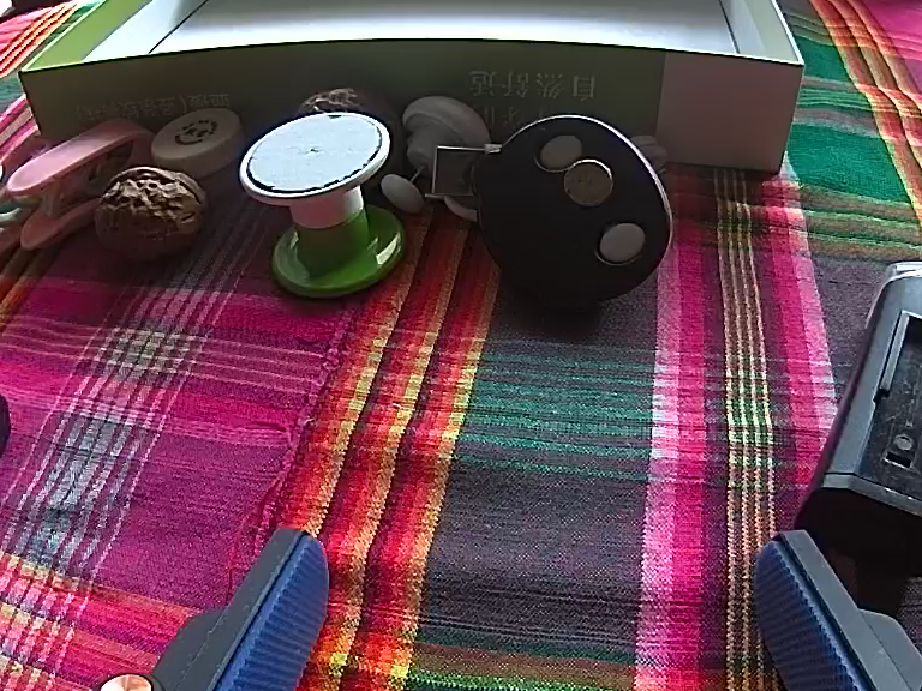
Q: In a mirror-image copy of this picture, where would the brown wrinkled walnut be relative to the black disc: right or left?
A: right
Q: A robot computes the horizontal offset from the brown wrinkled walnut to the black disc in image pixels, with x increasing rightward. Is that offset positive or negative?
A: positive
